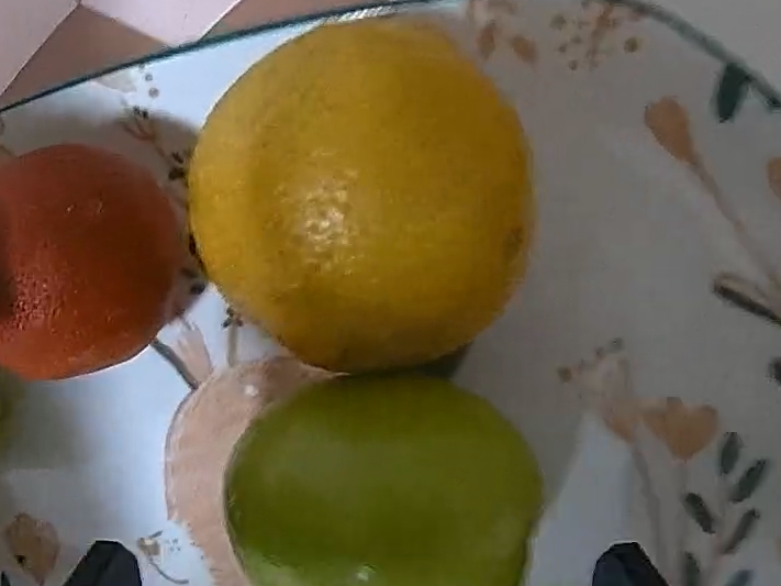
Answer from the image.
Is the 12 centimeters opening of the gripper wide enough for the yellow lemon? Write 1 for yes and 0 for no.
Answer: 1
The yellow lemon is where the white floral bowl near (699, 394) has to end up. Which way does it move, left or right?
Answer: Left.
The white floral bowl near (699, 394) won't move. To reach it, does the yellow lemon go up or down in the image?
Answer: Down.
